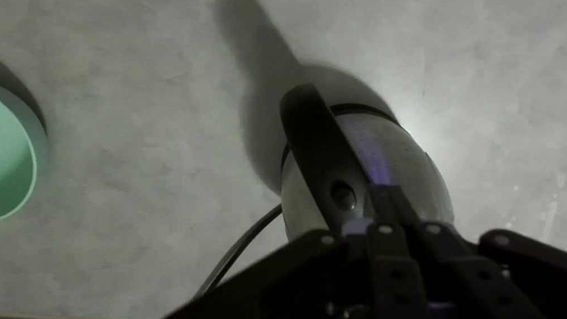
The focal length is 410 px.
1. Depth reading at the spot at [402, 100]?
Around 45.8 centimetres
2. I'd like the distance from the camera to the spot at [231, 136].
Around 47.5 centimetres
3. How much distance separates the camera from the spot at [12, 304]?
Around 55.6 centimetres
